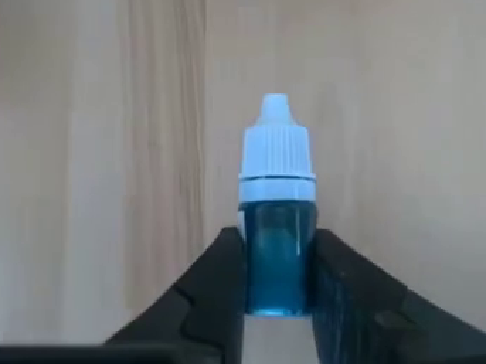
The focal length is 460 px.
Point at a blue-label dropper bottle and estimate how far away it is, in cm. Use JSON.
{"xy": [279, 213], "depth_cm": 9.9}
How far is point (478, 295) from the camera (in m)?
0.122
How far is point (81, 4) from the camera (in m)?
0.159
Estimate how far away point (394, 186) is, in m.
0.130
